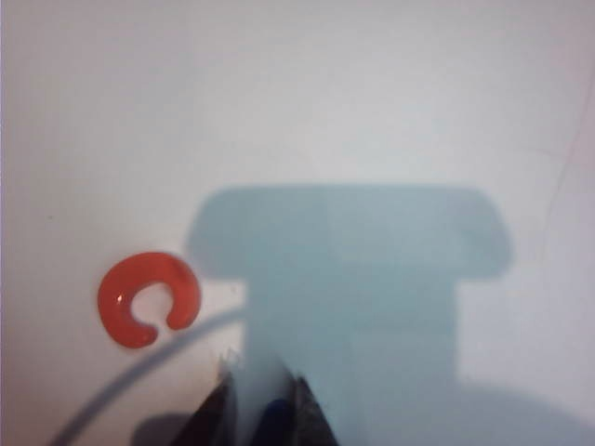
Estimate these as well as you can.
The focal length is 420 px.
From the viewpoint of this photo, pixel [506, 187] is 10 centimeters away.
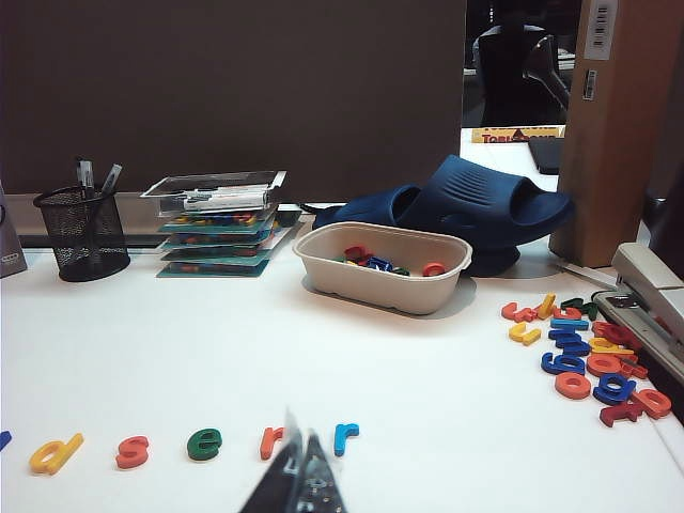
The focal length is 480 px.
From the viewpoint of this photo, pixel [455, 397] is 37 centimeters away.
